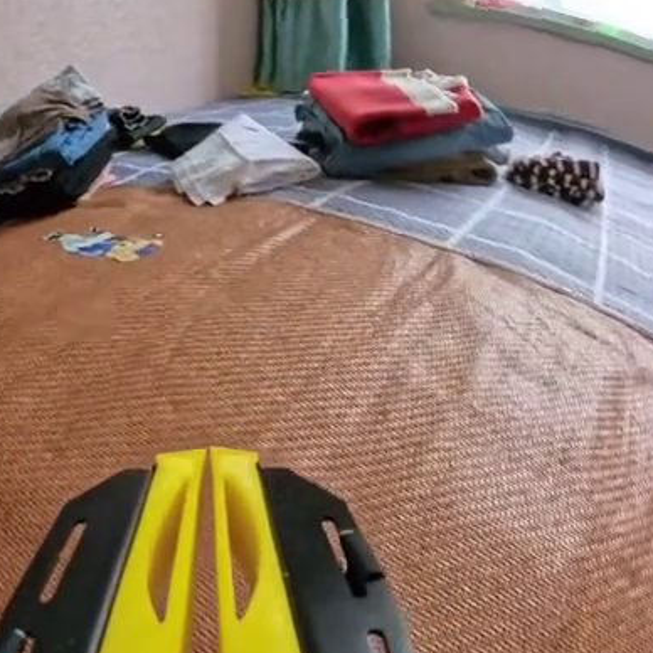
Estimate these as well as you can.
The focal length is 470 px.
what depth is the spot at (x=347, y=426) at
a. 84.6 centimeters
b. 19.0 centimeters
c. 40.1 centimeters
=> c.
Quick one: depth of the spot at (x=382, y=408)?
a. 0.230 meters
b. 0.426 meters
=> b.
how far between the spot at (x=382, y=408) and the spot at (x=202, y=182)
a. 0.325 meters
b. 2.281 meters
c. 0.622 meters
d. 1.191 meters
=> c.
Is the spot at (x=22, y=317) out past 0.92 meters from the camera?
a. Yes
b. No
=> b.
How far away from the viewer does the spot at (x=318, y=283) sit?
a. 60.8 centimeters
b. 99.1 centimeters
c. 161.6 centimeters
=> a.
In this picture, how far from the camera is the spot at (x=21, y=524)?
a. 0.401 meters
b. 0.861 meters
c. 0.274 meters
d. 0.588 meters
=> c.
